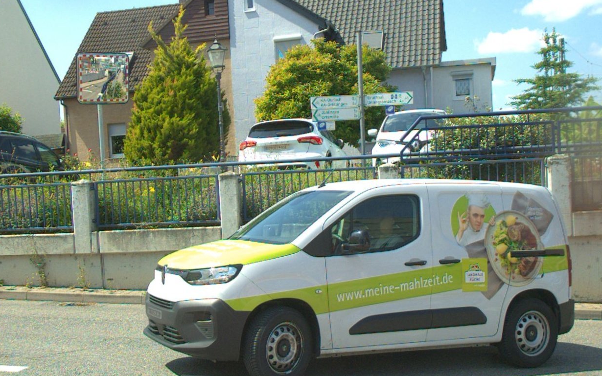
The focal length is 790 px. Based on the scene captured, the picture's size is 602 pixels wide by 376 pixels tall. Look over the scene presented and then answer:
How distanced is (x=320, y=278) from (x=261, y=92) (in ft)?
88.1

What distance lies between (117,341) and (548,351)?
466 cm

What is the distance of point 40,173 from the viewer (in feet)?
49.8

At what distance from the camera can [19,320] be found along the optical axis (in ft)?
34.6

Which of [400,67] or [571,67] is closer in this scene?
[400,67]

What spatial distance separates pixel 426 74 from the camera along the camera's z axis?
3196cm

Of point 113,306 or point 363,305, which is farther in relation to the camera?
point 113,306

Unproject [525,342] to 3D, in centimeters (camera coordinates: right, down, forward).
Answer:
(225, 148, 802)

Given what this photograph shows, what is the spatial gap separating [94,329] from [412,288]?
4410 mm

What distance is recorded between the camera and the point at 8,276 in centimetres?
1341

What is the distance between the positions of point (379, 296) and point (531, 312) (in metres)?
1.76

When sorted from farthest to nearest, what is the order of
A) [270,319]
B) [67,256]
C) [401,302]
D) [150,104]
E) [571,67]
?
[571,67] > [150,104] > [67,256] > [401,302] > [270,319]

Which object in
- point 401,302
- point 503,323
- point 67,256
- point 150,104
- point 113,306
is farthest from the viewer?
point 150,104

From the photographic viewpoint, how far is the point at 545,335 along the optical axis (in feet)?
26.3

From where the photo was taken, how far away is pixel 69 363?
24.8 feet

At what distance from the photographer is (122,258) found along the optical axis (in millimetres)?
13078

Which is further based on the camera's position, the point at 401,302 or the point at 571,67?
the point at 571,67

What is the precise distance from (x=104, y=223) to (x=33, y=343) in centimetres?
509

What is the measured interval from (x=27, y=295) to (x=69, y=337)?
4.13 m

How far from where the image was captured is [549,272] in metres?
8.08

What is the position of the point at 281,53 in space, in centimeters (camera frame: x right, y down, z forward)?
(-81, -537, 3322)

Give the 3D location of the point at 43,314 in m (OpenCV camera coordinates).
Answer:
(-3.70, 1.73, 11.15)

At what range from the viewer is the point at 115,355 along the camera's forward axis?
8047 millimetres
